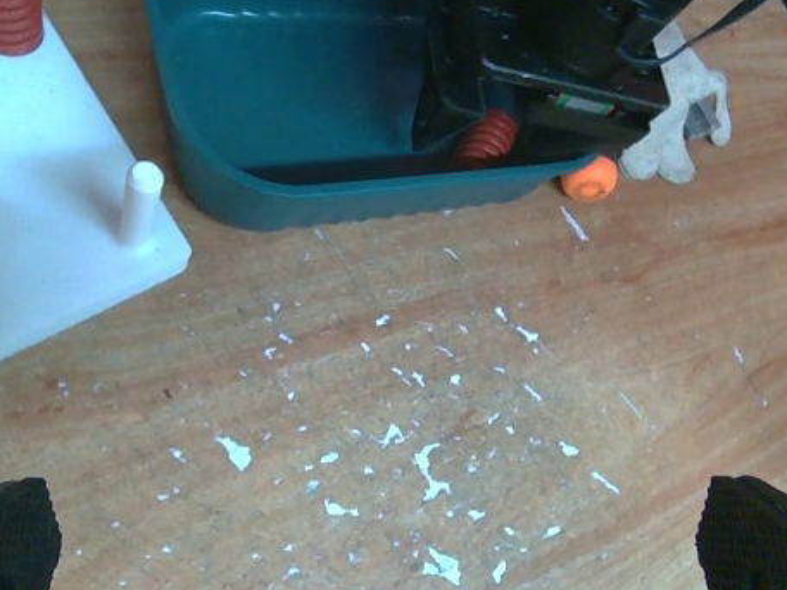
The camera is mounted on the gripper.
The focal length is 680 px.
> does the gripper need to shift left to line up with the white peg plate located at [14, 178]
yep
> Please report the up or down distance, in the wrist camera image, between the gripper's pointing line and the teal bin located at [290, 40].
Relative to where the jaws point in the wrist view, the teal bin is 2.4cm up.
> how much to nudge the hand left or right for the teal bin
The lateral shift required before the jaws line up with the teal bin is 5.2cm left.
> Checking alignment with the spring: does the arm go left or right?
The side of the gripper that the spring is on is the right.
> How far forward along the approach axis does the spring sit relative to the gripper's fingertips?
Looking down the gripper's axis, the fingertips are behind the spring by 27.7cm.
